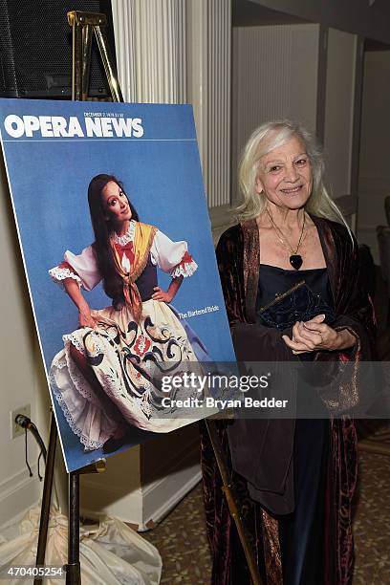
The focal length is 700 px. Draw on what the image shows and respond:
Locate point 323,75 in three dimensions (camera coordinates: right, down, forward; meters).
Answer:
(0.83, -1.41, 4.52)

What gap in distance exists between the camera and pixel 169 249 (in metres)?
1.79

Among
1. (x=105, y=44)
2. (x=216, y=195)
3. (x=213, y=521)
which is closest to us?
(x=105, y=44)

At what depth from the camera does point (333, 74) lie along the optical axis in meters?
4.72

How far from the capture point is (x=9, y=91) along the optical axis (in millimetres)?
1949

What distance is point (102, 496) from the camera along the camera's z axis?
2.96 m

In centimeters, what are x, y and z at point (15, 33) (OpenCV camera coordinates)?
(-50, -72, 195)

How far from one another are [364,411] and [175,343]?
2577 millimetres

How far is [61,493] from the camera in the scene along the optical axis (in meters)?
2.84

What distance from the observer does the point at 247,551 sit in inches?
74.0

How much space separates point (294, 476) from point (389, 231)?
154 inches

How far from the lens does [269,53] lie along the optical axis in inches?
181

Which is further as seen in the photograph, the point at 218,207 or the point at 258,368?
the point at 218,207

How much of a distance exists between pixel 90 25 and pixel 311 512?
1514mm

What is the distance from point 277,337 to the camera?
2004 mm

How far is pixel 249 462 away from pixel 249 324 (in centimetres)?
40

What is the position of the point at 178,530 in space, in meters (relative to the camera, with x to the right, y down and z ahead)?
(-0.07, 0.99, 2.91)

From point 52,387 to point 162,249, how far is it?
46 centimetres

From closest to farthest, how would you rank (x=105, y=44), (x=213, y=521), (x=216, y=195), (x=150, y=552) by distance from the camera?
(x=105, y=44) → (x=213, y=521) → (x=150, y=552) → (x=216, y=195)

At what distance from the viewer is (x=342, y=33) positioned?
187 inches

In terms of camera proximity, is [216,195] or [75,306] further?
[216,195]

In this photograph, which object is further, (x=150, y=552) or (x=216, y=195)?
(x=216, y=195)

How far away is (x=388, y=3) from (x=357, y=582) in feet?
15.2
